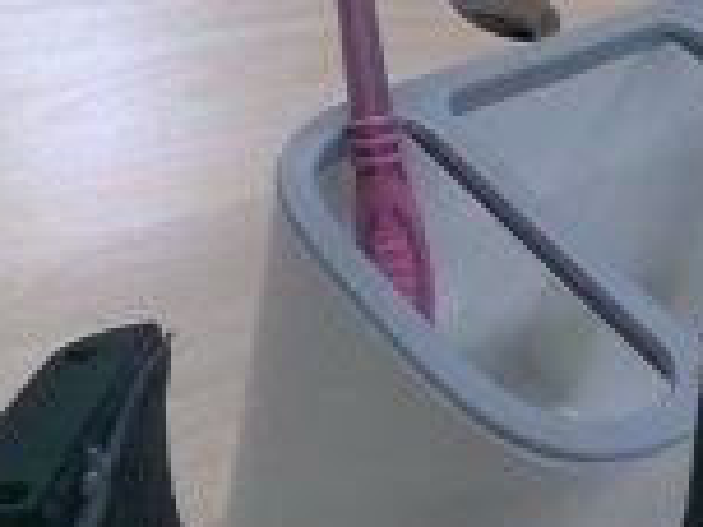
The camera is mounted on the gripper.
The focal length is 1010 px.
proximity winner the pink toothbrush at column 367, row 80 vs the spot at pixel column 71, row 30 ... the pink toothbrush at column 367, row 80
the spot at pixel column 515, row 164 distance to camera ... 20.5 centimeters
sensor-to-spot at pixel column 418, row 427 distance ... 14.2 centimeters
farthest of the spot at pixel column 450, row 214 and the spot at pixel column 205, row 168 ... the spot at pixel column 205, row 168
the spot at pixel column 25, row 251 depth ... 28.2 centimeters
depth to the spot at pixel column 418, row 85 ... 17.7 centimeters
